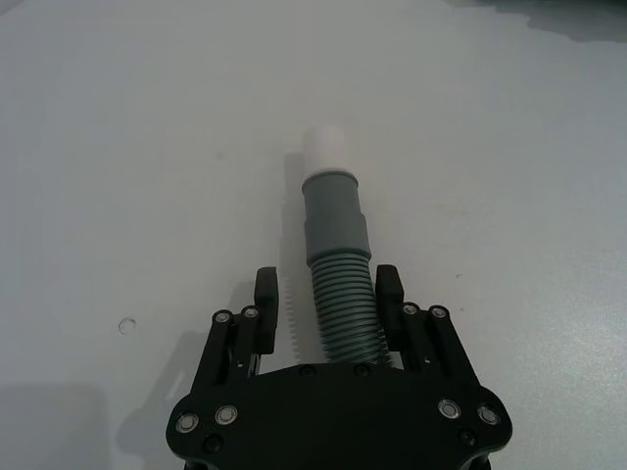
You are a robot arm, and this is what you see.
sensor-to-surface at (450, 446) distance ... 9.8 cm
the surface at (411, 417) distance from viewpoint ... 10.5 cm
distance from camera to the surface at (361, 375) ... 11.8 cm
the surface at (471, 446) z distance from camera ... 9.9 cm
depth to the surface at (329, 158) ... 18.9 cm
